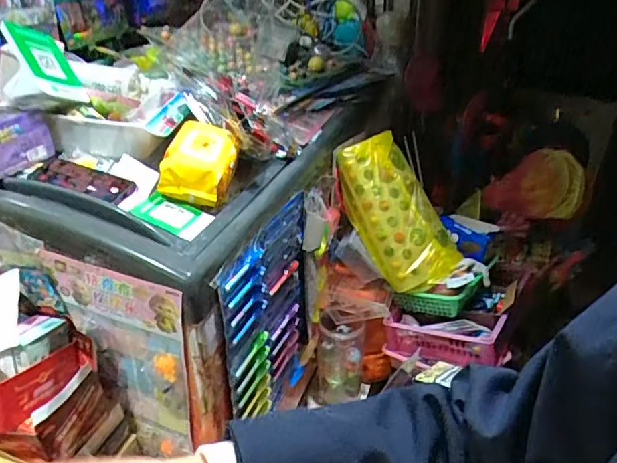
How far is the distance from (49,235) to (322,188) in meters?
0.647

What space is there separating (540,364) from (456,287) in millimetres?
1023

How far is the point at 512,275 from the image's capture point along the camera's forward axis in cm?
144.3

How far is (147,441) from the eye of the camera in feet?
3.197

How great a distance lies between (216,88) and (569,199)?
941mm

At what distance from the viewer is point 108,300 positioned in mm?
822

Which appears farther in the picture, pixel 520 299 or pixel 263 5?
pixel 263 5

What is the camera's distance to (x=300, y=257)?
113.2cm

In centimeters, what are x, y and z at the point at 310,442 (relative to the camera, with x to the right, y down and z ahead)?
(0.1, 12.7, 31.0)

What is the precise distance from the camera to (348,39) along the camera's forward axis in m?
1.697

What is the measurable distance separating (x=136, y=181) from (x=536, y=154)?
1.031 metres

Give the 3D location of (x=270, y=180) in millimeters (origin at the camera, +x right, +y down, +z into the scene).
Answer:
(-79, -103, 1052)

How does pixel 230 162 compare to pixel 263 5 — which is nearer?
pixel 230 162

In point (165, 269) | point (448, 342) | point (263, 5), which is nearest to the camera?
point (165, 269)

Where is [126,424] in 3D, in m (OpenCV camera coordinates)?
(-0.338, 0.359, 0.958)

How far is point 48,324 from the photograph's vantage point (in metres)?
0.832

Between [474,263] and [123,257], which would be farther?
[474,263]

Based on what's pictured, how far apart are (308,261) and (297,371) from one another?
288 millimetres

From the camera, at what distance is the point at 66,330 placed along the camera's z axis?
33.54 inches

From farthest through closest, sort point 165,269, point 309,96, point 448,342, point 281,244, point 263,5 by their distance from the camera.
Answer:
point 263,5
point 309,96
point 448,342
point 281,244
point 165,269

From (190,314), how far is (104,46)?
35.44 inches

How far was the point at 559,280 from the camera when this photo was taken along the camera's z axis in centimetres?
150.8

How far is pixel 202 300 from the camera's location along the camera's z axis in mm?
793
